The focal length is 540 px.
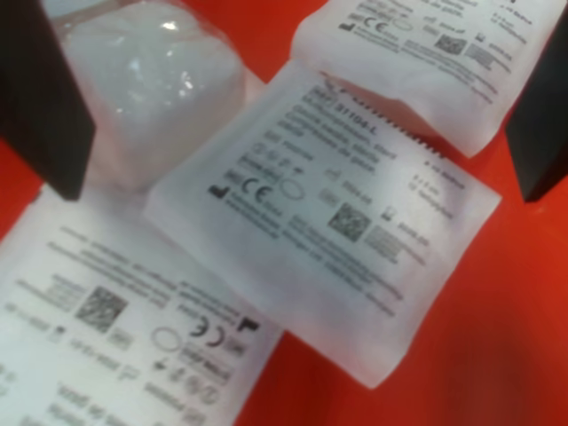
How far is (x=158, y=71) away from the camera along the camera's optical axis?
16.3 centimetres

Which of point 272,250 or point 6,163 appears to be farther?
point 6,163

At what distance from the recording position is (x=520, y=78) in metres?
0.172

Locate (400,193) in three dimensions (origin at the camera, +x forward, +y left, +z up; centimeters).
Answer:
(14.2, -3.0, 0.4)

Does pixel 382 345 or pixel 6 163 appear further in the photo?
pixel 6 163

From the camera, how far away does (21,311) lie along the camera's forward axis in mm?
120

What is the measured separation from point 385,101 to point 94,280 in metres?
0.096

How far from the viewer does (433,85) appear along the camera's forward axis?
0.162 metres

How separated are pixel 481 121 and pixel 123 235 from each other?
4.16 inches

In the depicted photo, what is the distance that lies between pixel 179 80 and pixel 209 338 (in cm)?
8.0

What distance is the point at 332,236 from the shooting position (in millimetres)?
133

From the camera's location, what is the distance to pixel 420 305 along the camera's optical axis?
0.427 feet

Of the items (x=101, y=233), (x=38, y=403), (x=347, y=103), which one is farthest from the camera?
(x=347, y=103)

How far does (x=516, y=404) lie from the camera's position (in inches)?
5.56

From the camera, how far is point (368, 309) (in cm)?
12.6

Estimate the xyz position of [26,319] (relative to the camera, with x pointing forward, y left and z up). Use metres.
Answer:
(0.119, 0.056, -0.024)

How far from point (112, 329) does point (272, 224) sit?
4.4 cm

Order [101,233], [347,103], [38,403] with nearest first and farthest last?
[38,403] < [101,233] < [347,103]

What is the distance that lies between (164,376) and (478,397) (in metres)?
0.081

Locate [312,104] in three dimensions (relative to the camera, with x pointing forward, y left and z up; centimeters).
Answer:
(15.3, -0.8, 2.9)

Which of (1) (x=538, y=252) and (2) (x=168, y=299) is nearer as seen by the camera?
(2) (x=168, y=299)

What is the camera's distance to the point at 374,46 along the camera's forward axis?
171 mm

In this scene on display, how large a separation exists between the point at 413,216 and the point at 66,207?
0.088 meters
